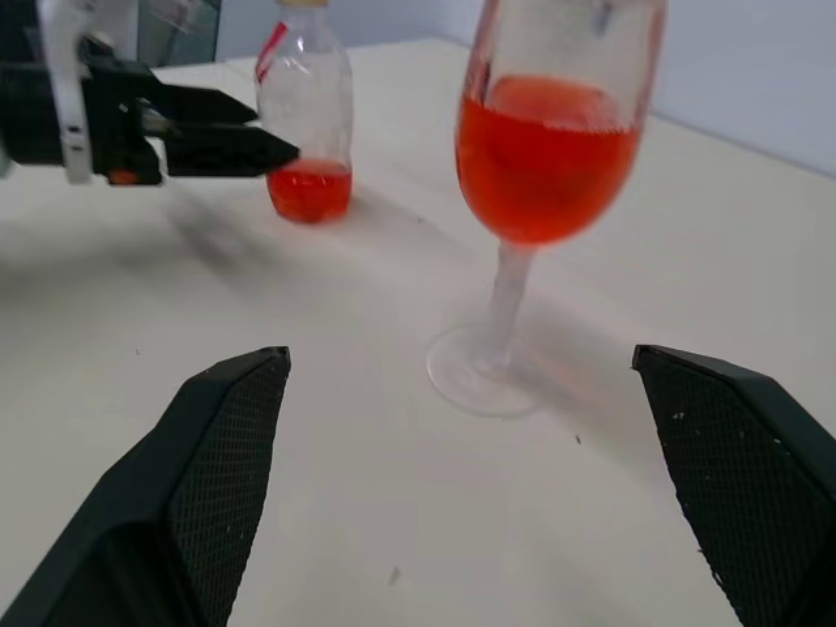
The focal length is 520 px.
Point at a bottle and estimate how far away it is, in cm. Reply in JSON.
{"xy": [303, 68], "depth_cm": 31.5}
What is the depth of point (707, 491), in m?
0.080
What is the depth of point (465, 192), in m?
0.197
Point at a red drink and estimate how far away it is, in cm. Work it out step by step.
Pixel: (544, 150)
Edge pixels: (457, 148), (626, 176)
Size in pixels = sqrt((626 - 457)^2 + (176 - 148)^2) = 171 px
Physical size ≈ 6.0 cm
Depth = focal length * physical size / size in pixels = 520 * 6.0 / 171 = 18.2 cm
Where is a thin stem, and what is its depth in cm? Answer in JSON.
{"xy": [515, 260], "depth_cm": 21.9}
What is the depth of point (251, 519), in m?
0.081
